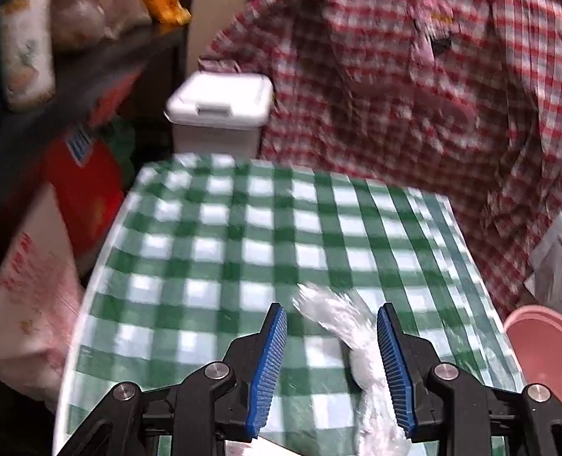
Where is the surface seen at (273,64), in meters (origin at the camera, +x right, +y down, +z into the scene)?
(-0.028, -0.371, 0.656)

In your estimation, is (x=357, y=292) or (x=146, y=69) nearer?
(x=357, y=292)

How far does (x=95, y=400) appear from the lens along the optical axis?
0.203 metres

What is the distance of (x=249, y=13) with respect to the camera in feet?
1.814

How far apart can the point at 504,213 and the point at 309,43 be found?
0.574m

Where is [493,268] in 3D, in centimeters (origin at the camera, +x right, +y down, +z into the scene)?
(50.1, 9.8, 62.6)

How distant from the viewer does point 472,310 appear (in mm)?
315

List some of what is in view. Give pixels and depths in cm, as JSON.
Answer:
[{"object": "shirt", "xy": [410, 68], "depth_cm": 57.2}, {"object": "bin", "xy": [220, 103], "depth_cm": 54.6}]

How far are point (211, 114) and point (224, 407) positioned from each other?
538 millimetres

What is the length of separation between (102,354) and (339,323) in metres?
0.214

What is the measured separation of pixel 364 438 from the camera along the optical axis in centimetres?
20.1

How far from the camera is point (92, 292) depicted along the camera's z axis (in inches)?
10.72

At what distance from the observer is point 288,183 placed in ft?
1.439

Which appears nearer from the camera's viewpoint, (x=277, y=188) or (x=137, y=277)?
(x=137, y=277)

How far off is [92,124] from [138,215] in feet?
0.699

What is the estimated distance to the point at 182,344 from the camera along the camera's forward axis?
0.847 feet

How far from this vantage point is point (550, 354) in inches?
14.43

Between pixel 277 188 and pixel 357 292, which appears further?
pixel 277 188
